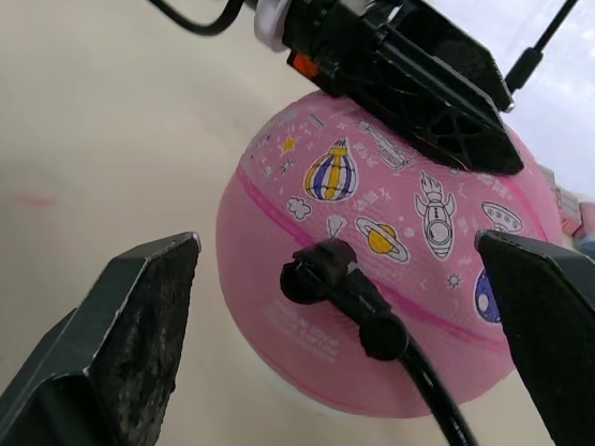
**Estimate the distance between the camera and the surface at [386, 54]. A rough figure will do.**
154mm

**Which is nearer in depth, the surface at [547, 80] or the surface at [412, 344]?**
The surface at [412, 344]

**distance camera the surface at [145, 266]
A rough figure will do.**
71mm

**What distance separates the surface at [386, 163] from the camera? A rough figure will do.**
161mm

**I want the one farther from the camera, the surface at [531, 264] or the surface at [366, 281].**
The surface at [366, 281]

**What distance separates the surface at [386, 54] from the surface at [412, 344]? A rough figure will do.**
104mm

